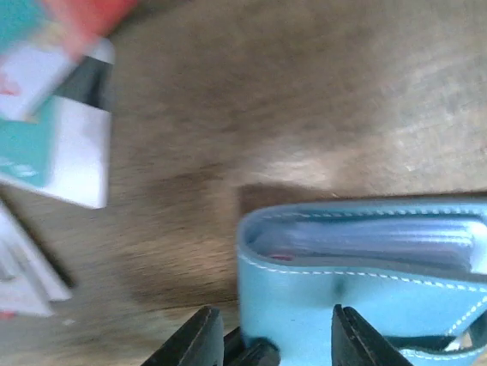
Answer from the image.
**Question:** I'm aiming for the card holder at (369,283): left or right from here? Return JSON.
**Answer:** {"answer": "right"}

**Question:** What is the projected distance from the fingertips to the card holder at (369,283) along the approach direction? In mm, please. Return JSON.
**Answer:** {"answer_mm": 6}

